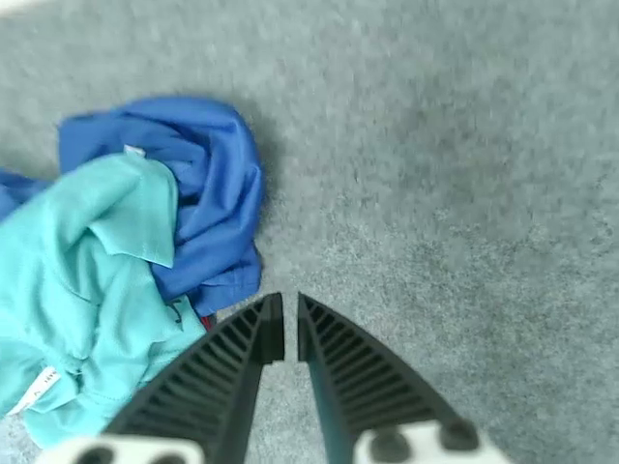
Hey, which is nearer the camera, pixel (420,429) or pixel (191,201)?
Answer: pixel (420,429)
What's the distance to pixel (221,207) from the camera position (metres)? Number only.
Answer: 0.264
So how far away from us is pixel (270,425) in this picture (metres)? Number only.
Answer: 0.287
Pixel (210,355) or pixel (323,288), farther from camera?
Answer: pixel (323,288)
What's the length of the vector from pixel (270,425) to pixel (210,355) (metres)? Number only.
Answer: 0.209
